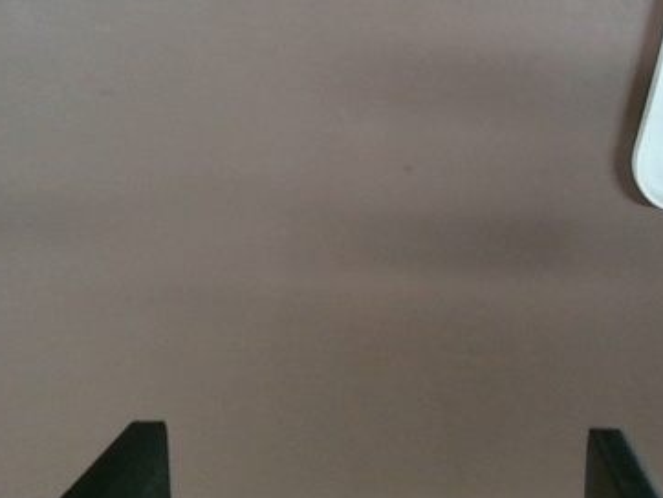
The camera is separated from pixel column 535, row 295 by 0.44 m.
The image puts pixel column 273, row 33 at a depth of 0.38 m.
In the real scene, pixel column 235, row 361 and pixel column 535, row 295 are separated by 0.19 m, point to point.
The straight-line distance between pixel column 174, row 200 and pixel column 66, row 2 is 0.11 m.
